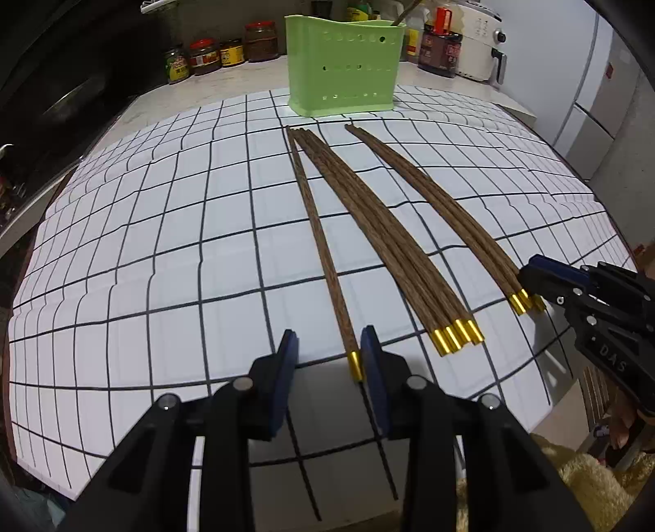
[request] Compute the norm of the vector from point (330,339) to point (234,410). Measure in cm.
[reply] 7.4
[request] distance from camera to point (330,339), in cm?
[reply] 13.2
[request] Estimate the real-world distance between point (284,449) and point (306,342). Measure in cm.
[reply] 5.8
